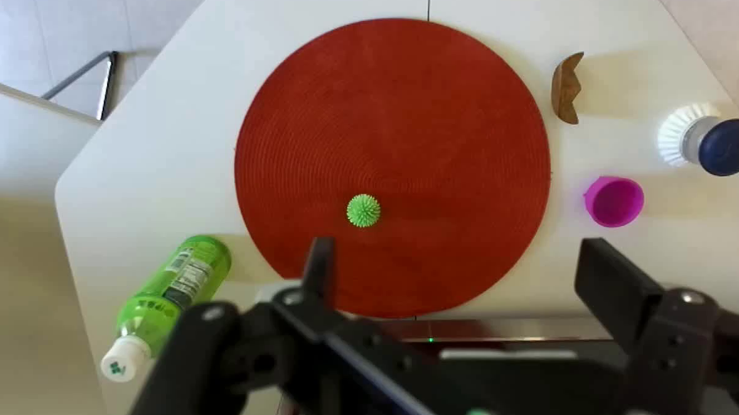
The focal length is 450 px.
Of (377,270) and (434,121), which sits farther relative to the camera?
(377,270)

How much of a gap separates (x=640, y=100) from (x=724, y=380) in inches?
18.53

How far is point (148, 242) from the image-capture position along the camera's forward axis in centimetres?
57.9

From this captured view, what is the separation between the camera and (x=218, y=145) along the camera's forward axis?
533 mm

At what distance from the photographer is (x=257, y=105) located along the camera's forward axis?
51.5 cm

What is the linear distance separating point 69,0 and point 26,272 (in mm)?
759

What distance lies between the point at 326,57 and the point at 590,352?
0.442 metres

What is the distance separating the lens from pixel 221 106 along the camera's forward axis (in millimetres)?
518

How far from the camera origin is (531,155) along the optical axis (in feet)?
1.716

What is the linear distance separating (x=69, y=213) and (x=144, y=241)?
9.8 centimetres

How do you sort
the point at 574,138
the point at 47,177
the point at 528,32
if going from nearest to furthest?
the point at 528,32, the point at 574,138, the point at 47,177

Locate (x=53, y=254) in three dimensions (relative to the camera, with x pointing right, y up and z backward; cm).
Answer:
(-55.5, -8.3, -79.9)

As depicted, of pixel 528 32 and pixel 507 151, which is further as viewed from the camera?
pixel 507 151

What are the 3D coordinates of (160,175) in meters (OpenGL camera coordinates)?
(-0.254, 0.038, -0.549)

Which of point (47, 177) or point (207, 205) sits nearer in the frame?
point (207, 205)

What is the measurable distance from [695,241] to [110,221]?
73.0 centimetres

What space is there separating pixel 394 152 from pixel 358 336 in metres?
0.443

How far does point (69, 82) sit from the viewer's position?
3.625ft

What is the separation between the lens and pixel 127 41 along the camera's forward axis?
1.198 metres

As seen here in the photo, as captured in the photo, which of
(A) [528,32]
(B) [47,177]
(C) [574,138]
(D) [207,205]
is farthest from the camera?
(B) [47,177]

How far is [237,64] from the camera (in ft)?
1.648

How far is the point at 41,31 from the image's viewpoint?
1197 mm

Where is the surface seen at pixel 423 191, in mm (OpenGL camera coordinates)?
(65, 20, -540)
